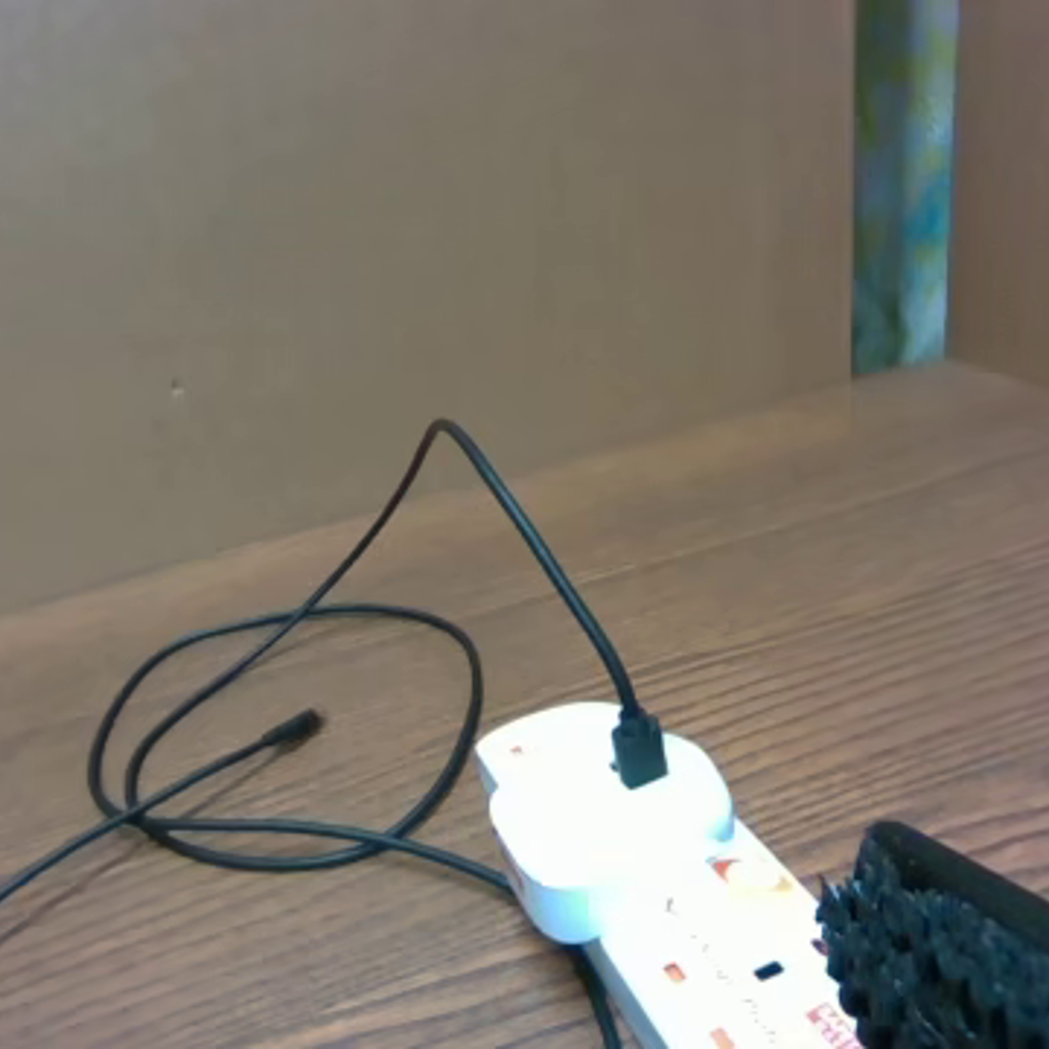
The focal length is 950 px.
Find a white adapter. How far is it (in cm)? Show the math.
Pixel: (651, 884)
Endpoints: (590, 953), (748, 834)
Apparent size = √((748 - 590)² + (953 - 834)²) = 198 px
Physical size ≈ 6.1 cm
Distance = focal length · physical size / apparent size = 950 · 6.1 / 198 = 29.3 cm
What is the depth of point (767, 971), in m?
0.250
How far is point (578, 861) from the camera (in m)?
0.267
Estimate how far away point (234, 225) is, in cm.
56.1
